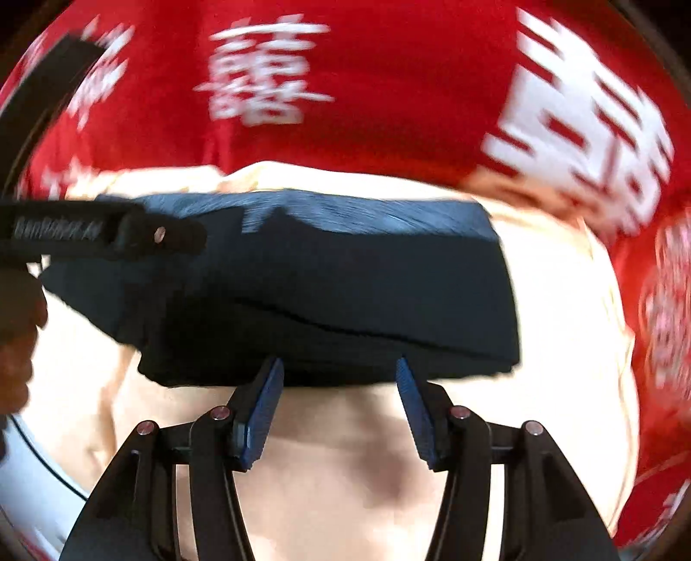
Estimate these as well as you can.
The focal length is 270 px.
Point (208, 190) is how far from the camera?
Estimated at 30 cm.
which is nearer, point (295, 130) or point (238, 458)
Point (238, 458).
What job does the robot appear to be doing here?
Folding clothes
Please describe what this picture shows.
A dark garment with a blue-grey band along its top edge lies on a cream cloth, with red fabric bearing white characters behind it and black gripper parts in front.
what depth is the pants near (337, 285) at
It's roughly 22 cm from the lens.
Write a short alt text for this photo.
Two black grippers face a dark folded garment on a pale cloth.
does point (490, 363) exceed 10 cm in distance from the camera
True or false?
True.
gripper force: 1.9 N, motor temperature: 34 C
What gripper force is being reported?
1.9 N
